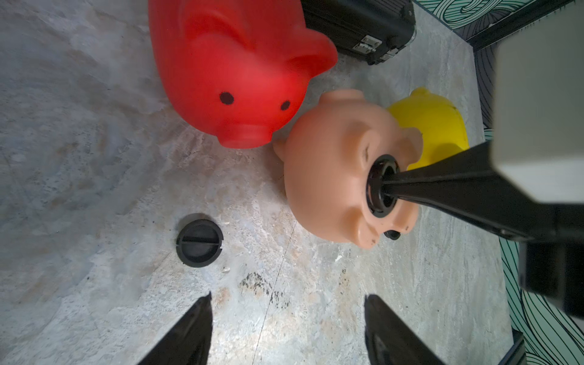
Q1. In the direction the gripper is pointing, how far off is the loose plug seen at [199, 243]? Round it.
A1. 0.07 metres

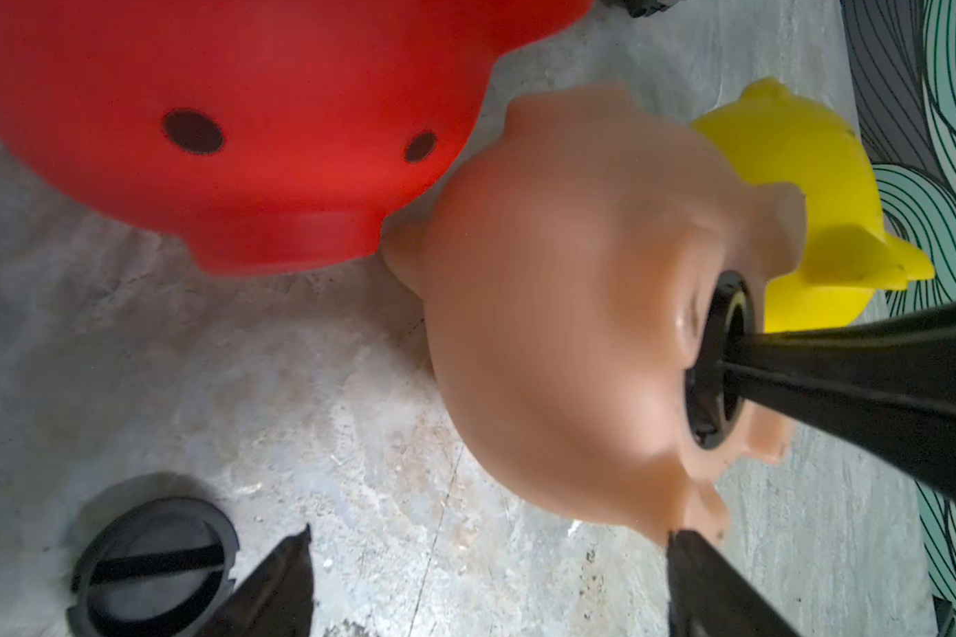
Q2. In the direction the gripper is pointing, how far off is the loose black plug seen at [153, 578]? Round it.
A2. 0.01 metres

